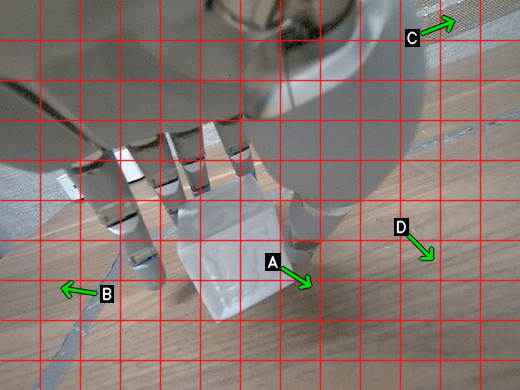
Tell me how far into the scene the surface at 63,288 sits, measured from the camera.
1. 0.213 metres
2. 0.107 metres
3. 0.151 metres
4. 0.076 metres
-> 1
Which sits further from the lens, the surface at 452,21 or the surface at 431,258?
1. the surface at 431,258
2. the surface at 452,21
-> 2
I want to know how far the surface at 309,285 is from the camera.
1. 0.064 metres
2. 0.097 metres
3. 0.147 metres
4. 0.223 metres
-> 3
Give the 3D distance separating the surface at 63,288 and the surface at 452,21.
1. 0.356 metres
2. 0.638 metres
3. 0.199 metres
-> 2
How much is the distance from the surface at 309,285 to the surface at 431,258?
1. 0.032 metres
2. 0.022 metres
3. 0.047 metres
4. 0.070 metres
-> 4
